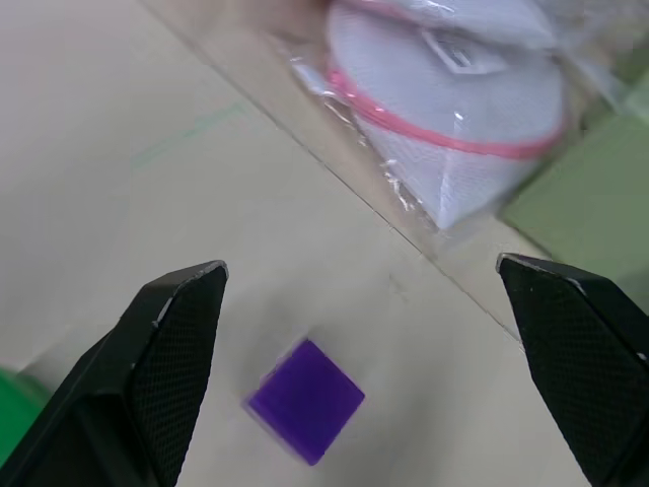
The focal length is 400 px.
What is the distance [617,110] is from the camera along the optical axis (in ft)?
0.669

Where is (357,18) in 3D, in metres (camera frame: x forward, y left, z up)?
(0.243, -0.020, 0.137)

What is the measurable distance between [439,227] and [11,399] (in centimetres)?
20.6

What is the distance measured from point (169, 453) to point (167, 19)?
0.830ft

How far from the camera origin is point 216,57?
23.8cm

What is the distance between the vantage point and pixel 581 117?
262 millimetres

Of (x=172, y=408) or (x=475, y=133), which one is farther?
(x=475, y=133)

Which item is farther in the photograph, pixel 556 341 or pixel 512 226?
pixel 512 226

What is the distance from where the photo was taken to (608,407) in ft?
0.211

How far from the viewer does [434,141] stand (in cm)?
22.9

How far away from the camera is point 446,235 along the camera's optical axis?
23.3cm

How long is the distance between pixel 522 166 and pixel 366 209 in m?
0.105

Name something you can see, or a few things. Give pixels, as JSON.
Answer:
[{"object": "purple block", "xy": [308, 400]}]

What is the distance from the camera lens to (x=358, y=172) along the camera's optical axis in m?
0.231

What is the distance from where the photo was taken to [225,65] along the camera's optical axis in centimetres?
23.7

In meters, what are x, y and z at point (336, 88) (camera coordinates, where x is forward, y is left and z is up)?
(0.236, -0.007, 0.091)
